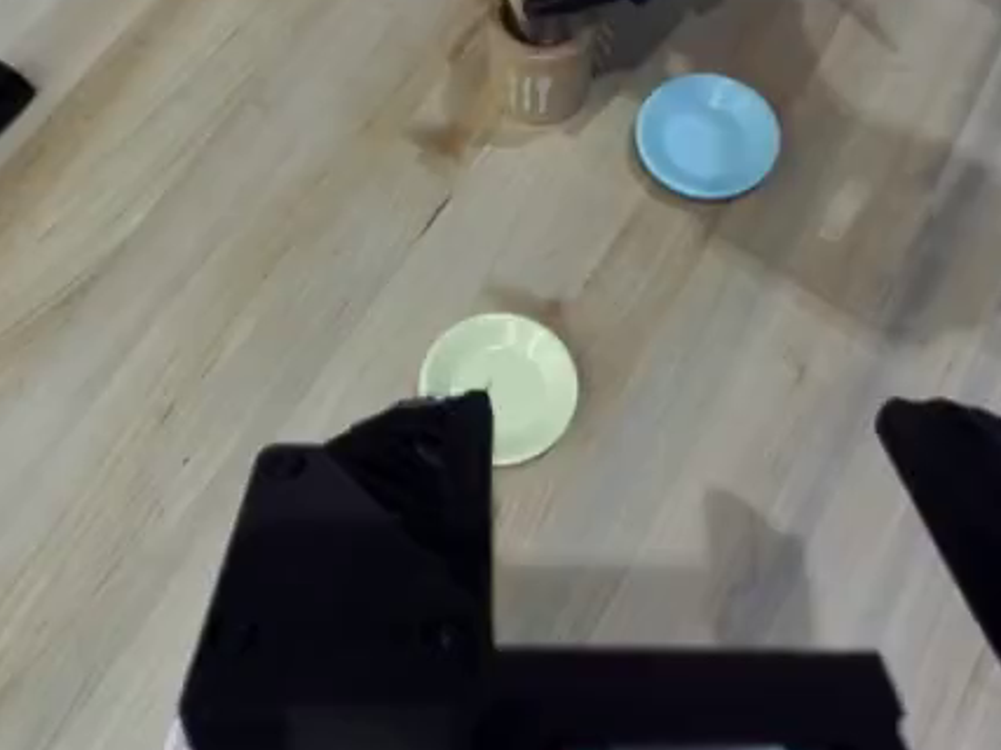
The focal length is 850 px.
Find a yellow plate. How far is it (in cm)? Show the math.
Pixel: (498, 357)
Opposite edges: (450, 329), (561, 434)
Size in pixels = √((561 − 450)² + (434 − 329)²) = 153 px
True size ≈ 7.8 cm
Distance from the camera = focal length × true size / size in pixels = 850 × 7.8 / 153 = 43.3 cm
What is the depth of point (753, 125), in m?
0.477
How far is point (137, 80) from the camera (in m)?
0.502
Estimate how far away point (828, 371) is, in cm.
43.7
